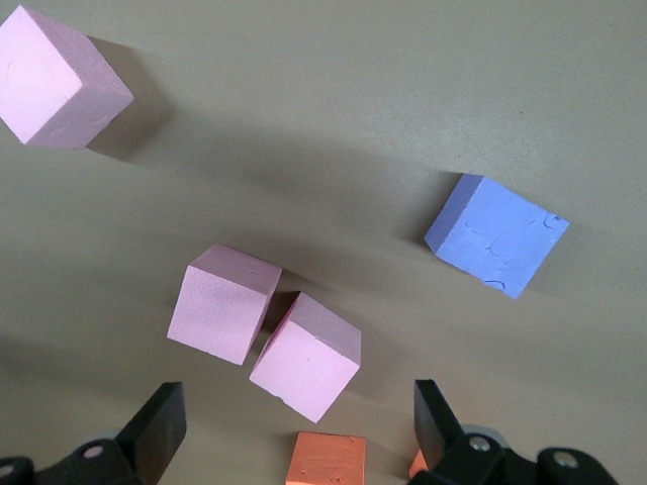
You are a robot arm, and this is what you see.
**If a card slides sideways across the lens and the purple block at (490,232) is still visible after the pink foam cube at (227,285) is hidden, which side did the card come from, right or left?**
left

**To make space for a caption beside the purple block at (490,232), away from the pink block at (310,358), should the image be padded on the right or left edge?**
right

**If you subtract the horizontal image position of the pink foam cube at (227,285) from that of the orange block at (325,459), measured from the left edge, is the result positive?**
yes

